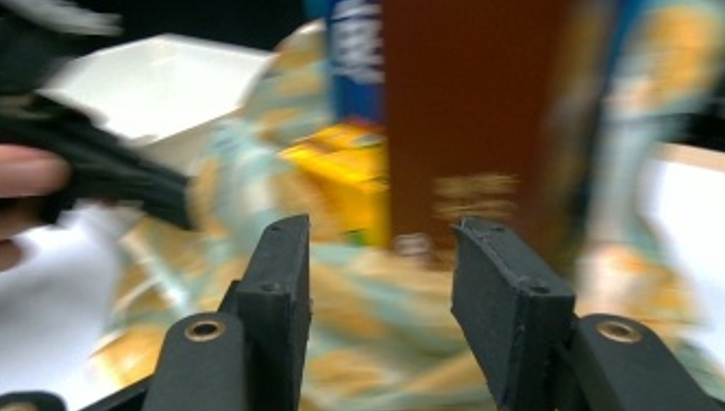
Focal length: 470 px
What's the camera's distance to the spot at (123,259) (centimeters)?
roughly 33 cm
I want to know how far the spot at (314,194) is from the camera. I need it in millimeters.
roughly 203 mm
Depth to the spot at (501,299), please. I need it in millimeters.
roughly 80 mm
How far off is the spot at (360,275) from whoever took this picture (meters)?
roughly 0.17 m
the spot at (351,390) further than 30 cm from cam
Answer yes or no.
no
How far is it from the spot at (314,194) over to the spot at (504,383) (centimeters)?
roughly 14 cm
